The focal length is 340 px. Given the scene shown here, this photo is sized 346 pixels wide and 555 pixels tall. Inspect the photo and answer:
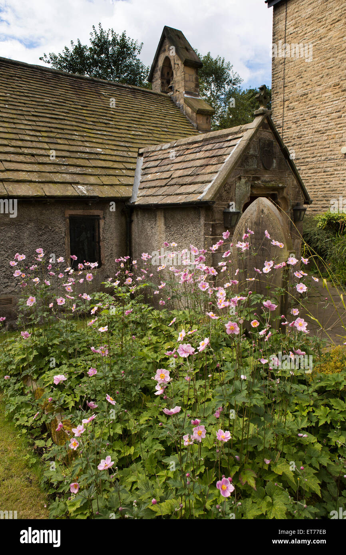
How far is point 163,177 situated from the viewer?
7.20 metres

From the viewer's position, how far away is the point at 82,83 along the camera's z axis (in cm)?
1153

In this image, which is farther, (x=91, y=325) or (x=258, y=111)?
(x=258, y=111)

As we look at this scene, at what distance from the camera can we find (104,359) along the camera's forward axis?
11.7 feet

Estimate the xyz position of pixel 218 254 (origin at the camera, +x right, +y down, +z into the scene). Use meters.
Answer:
(0.79, -0.39, 5.84)

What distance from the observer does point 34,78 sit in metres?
10.2

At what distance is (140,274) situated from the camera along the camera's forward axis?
7.41 metres

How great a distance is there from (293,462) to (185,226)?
4.64 m

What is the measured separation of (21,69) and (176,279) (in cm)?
869

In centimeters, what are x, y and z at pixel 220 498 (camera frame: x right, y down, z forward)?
(29, 135, 207)

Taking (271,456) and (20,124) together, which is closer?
(271,456)

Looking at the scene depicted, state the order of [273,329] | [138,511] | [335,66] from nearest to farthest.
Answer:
[138,511] < [273,329] < [335,66]

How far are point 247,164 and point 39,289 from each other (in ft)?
13.5

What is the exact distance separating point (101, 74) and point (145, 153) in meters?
23.6

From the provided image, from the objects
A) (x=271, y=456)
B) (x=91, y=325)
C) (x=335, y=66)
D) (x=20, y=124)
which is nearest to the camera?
(x=271, y=456)

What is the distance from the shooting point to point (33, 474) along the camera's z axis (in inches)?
118

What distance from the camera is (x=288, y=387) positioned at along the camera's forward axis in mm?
2645

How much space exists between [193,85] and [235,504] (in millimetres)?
14609

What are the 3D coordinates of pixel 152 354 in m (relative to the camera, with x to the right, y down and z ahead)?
(-0.22, 0.84, 3.71)

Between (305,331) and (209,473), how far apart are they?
4.14 feet

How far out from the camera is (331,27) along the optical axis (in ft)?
43.6

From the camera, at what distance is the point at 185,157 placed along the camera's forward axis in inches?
280

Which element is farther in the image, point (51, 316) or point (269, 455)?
point (51, 316)
